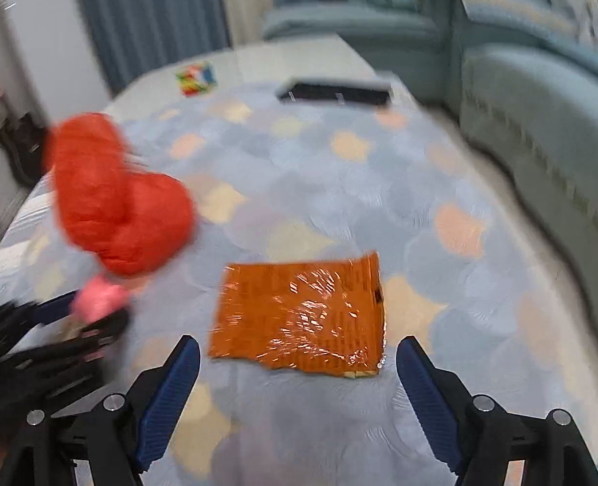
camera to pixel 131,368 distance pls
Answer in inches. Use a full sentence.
In camera coordinates, pixel 131,368 has a depth of 6.8 in.
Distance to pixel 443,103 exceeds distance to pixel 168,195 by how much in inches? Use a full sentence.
Taking pixel 168,195 as the reference, pixel 443,103 is farther away by 36.1 in.
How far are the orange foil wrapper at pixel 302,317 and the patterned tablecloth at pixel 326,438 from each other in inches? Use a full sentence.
Measured in 3D, the distance from the orange foil wrapper at pixel 302,317 to the patterned tablecloth at pixel 326,438 is 2.9 in.
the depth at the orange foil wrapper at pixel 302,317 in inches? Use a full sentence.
The orange foil wrapper at pixel 302,317 is at a depth of 7.2 in.
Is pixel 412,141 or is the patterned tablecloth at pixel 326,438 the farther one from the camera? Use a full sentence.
Of pixel 412,141 and the patterned tablecloth at pixel 326,438, the more remote from the camera is pixel 412,141.
